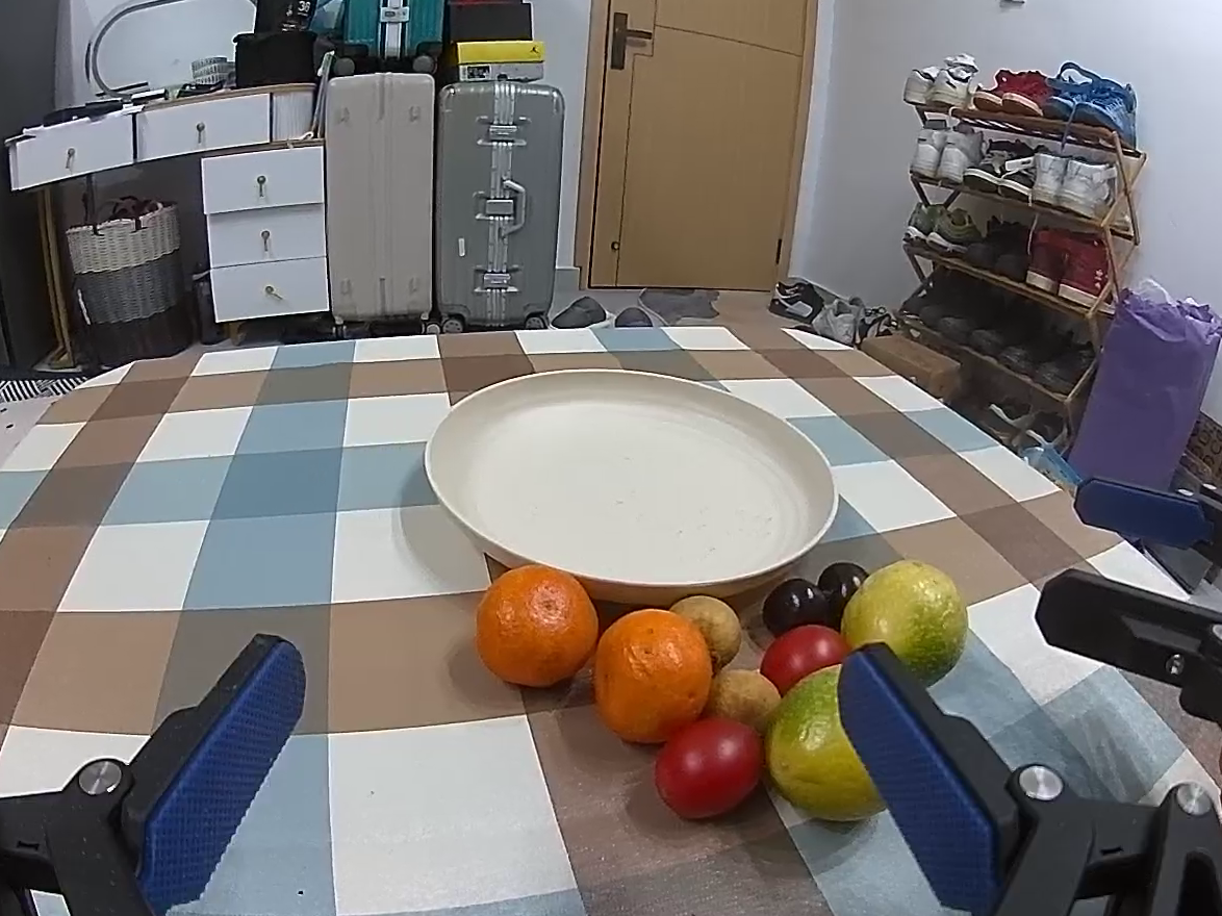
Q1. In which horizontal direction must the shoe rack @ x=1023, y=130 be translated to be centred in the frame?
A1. left

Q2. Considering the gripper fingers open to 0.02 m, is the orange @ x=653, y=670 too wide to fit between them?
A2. yes

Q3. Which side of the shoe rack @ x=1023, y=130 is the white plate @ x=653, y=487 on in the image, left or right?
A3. left

